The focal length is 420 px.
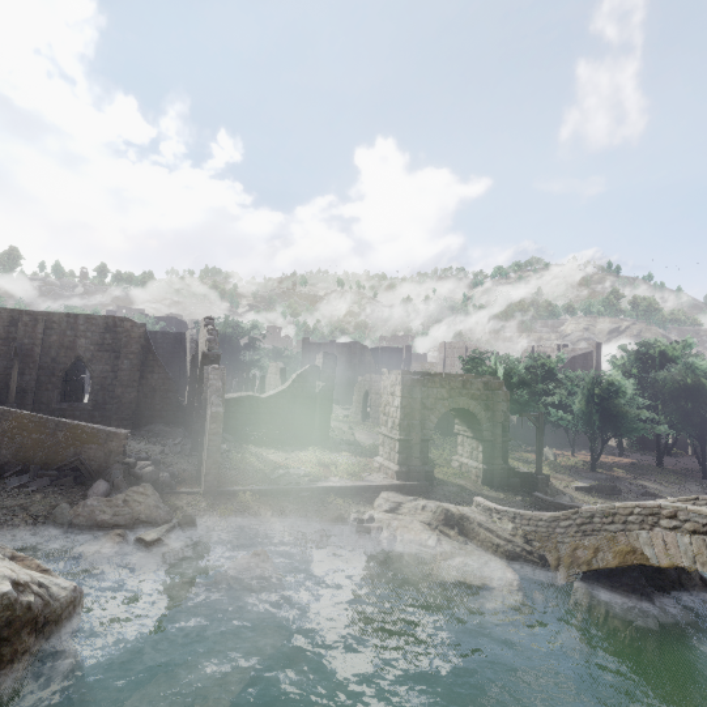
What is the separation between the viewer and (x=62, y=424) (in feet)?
57.3

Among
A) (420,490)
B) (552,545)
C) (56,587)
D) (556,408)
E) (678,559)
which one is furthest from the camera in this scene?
(556,408)

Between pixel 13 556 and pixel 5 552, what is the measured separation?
0.22m

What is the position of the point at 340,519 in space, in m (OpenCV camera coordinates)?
(-0.62, 7.35, 18.85)

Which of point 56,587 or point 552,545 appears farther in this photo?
point 552,545

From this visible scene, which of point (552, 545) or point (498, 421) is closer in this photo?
point (552, 545)

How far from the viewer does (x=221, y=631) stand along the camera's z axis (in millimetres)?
12308

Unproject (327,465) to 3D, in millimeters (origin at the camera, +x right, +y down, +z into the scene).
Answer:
(-1568, 6560, 24633)

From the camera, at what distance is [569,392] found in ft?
130

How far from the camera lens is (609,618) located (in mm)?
14825

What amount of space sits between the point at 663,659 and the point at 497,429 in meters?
13.1

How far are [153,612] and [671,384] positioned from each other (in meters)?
44.3

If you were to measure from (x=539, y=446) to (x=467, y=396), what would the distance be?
15.8 feet

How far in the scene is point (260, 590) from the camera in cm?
1378

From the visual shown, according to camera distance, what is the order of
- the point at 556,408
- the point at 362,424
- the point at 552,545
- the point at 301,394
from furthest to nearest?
the point at 362,424
the point at 556,408
the point at 301,394
the point at 552,545

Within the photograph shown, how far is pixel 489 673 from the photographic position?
12330mm

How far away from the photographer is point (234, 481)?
67.4 ft

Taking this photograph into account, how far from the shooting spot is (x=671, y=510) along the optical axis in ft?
42.7

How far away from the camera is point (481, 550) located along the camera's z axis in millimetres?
17614

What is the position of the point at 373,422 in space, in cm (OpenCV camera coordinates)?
(220, 815, 4945)

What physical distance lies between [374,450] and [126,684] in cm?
2088

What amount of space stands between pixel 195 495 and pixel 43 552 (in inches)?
229

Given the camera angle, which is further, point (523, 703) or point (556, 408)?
point (556, 408)
